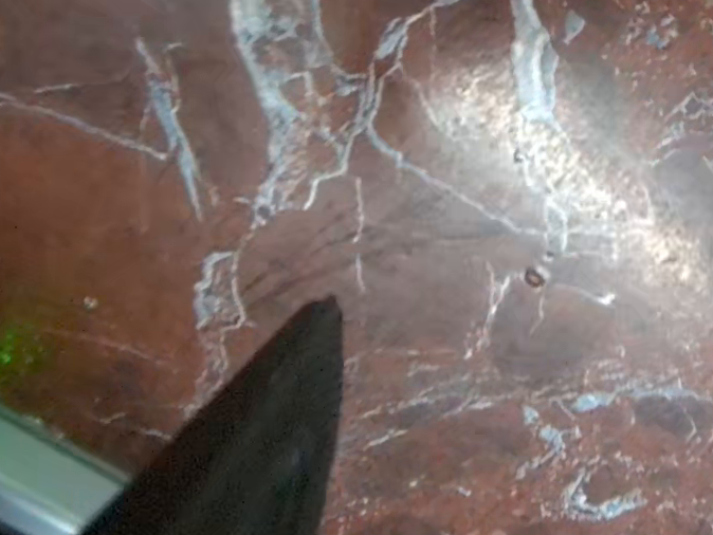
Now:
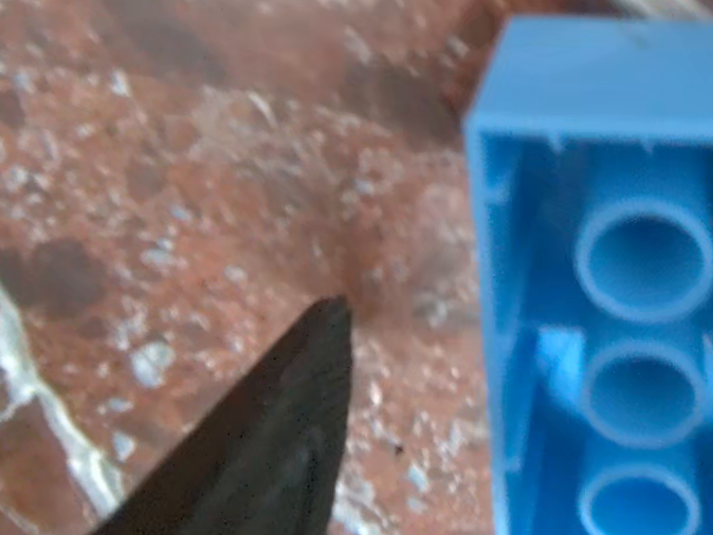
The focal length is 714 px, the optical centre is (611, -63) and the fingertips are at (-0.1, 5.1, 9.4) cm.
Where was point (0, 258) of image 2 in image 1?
out of view
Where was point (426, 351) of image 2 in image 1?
out of view
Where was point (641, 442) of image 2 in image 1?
out of view
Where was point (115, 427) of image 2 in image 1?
[572, 5]
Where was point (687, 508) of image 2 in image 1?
out of view
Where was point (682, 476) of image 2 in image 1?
out of view
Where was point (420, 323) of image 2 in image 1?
out of view
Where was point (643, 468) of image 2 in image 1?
out of view
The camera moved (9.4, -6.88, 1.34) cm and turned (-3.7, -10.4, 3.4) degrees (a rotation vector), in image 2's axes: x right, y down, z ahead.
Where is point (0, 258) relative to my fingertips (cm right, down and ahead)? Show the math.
Match in image 1: out of view, so can't triangulate
Depth ≈ 10.2 cm
Right of the camera ≈ -8.8 cm
Down from the camera ≈ 4.3 cm
Offset = (right, down, depth) - fingertips = (-8.8, 4.3, 10.2) - (-0.1, 5.1, 9.4) = (-8.7, -0.8, 0.8) cm
If I closed now, would that point be between the fingertips? no
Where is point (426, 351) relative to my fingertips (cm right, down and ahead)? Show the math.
Match in image 1: out of view, so can't triangulate
Depth ≈ 10.2 cm
Right of the camera ≈ -2.6 cm
Down from the camera ≈ 5.5 cm
Offset = (right, down, depth) - fingertips = (-2.6, 5.5, 10.2) - (-0.1, 5.1, 9.4) = (-2.5, 0.4, 0.8) cm
If I closed now, would that point be between the fingertips? maybe
